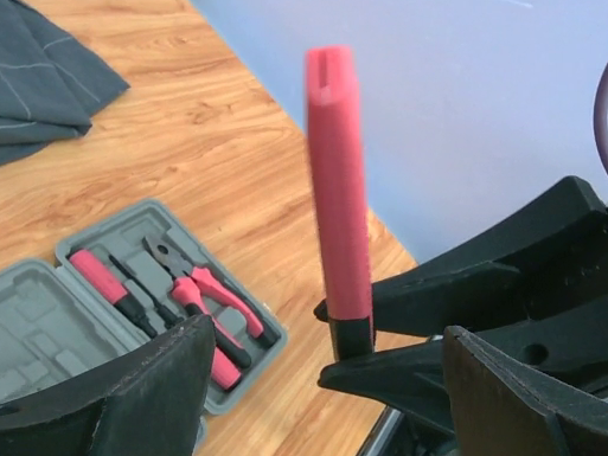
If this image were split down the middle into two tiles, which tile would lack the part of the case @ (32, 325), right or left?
right
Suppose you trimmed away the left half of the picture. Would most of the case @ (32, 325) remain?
no
